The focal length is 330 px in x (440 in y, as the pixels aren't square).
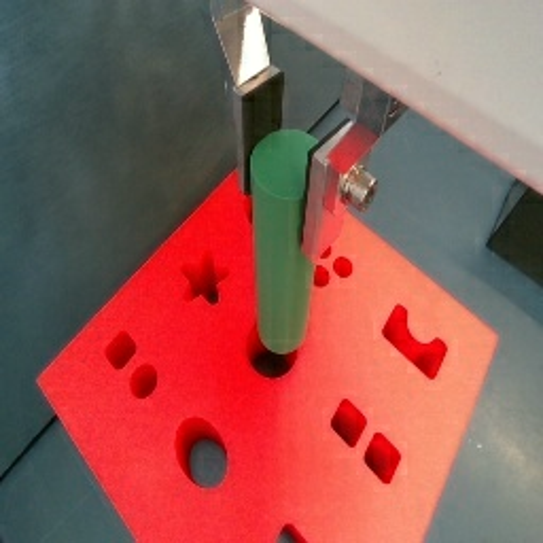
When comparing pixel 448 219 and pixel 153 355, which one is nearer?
pixel 153 355

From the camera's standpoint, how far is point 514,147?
0.189 feet

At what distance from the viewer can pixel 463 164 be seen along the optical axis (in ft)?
1.249

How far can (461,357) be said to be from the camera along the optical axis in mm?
231

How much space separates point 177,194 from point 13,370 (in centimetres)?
15.8

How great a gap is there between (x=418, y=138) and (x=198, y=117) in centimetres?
26.3

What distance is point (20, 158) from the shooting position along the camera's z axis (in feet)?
0.752

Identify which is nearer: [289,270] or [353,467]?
[289,270]

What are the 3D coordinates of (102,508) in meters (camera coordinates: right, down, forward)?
(-0.114, 0.124, 0.232)

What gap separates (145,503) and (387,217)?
11.36 inches

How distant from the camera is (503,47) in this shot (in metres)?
0.057

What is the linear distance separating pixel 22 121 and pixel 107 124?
0.055 meters

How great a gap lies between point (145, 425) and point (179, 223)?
5.49 inches

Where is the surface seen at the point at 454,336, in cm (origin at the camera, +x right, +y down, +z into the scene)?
(13.7, 3.4, 23.7)

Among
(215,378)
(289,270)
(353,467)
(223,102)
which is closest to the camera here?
(289,270)

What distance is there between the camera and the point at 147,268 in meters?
0.255

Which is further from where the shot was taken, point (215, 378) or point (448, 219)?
point (448, 219)

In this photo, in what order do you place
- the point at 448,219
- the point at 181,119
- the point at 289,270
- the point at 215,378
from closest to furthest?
the point at 289,270
the point at 215,378
the point at 181,119
the point at 448,219

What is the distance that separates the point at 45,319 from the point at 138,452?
0.110 meters

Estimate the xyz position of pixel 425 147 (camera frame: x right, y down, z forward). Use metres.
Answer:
(0.189, -0.112, 0.390)

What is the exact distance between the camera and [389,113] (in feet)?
0.308

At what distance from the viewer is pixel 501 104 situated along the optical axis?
0.186 ft

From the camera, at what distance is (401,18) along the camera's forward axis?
0.208ft
